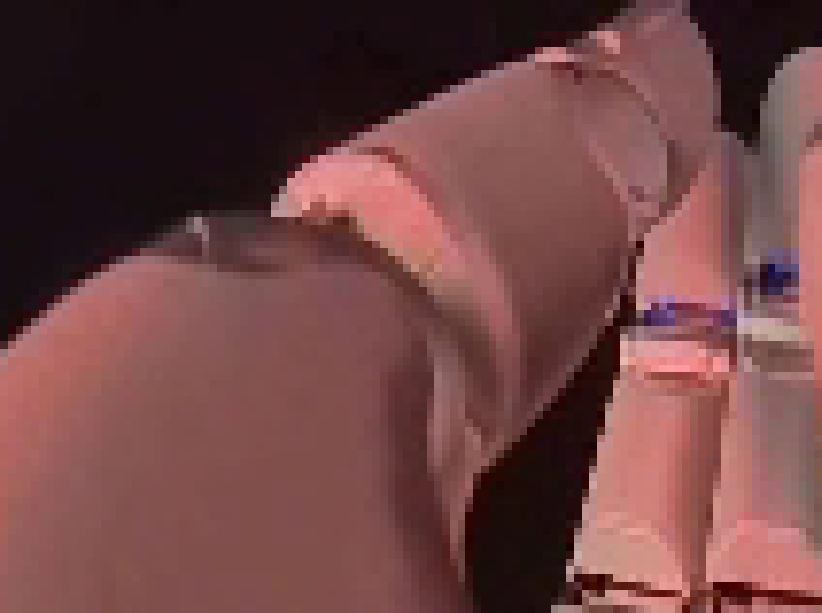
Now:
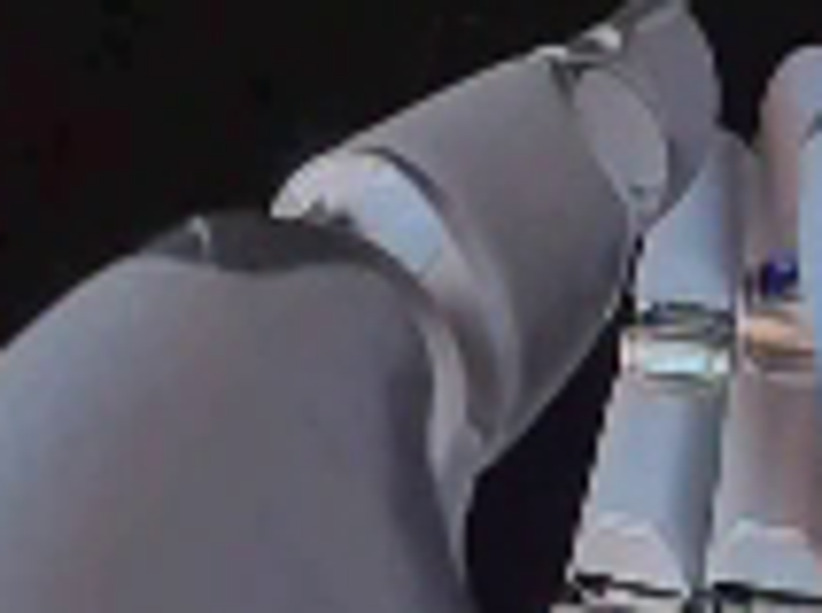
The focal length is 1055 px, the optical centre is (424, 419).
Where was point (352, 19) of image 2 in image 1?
out of view
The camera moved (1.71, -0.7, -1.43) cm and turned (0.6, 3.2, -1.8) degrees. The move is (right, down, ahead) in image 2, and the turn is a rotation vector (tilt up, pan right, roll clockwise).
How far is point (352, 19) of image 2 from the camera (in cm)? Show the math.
Match in image 1: out of view, so can't triangulate
Estimated depth ~ 69.4 cm
